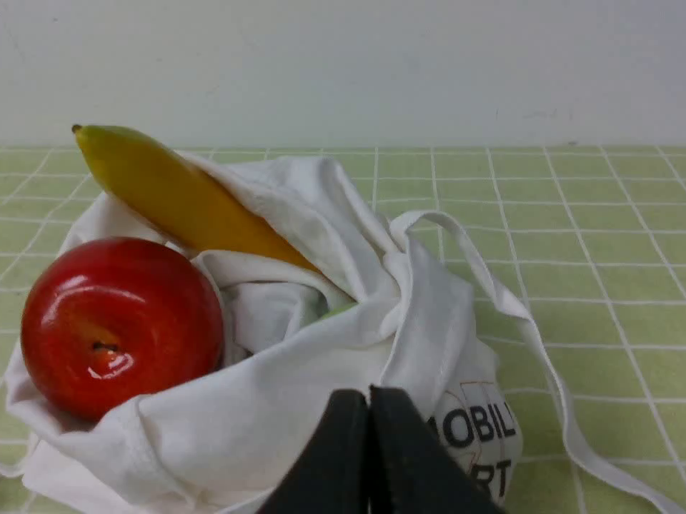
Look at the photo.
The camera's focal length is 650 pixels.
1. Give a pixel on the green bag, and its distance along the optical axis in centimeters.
The camera can't see the green bag from here.
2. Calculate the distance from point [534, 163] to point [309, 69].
19.3 cm.
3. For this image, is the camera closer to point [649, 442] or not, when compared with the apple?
Yep.
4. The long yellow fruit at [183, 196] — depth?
28.9 cm.
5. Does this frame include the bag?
Yep.
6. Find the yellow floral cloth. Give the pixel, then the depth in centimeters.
I'd need a view that shows the yellow floral cloth, and this one doesn't.
